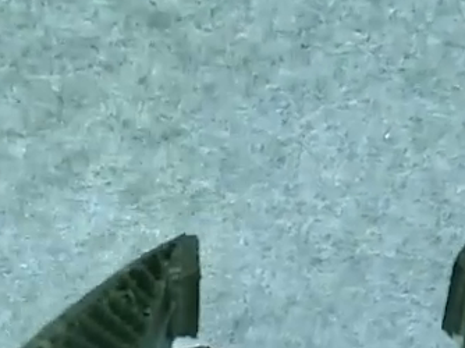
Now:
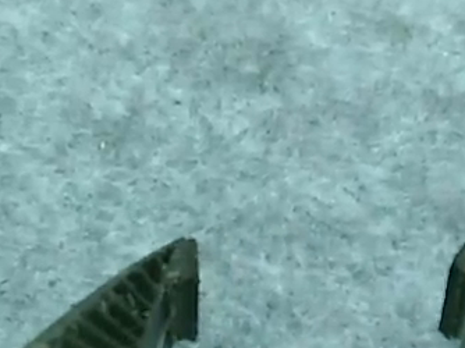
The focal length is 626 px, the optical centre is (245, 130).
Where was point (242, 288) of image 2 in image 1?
[41, 92]
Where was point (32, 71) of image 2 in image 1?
out of view
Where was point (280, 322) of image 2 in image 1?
[69, 105]
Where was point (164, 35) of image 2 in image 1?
out of view
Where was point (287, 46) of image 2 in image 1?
out of view
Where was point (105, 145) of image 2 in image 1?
out of view
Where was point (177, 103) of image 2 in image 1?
out of view
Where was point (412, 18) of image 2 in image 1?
out of view
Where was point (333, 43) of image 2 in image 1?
out of view
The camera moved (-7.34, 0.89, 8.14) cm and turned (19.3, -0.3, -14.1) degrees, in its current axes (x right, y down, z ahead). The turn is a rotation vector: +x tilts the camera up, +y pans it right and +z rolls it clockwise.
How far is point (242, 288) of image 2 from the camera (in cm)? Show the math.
In image 1: (41, 92)
Lens distortion: small
With the camera's turn undone = (41, 92) rotated by (-19.3, 0.3, 14.1) degrees = (29, 255)
Disparity in x = 29 − 242 = -213 px
Pixels from centre = 29 − 245 = -216 px
Depth = (focal length × move right − pixels from centre × move ahead) ÷ disparity = (626 × (-7.34) − (-216) × 8.14) ÷ (-213) = (-4594.84 − (-1758.24)) ÷ (-213) = -2836.6 ÷ (-213) = 13.3 cm
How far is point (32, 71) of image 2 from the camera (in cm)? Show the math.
In image 1: out of view, so can't triangulate
Depth ≈ 14.0 cm
